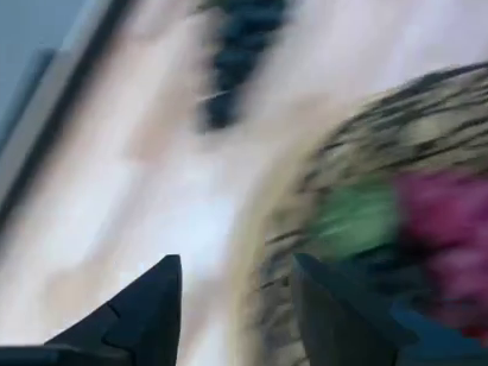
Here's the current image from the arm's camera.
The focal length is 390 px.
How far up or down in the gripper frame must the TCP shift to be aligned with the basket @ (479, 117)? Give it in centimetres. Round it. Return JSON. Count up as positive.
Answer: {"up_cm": 2}
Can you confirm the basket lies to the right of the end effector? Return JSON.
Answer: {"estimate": true}
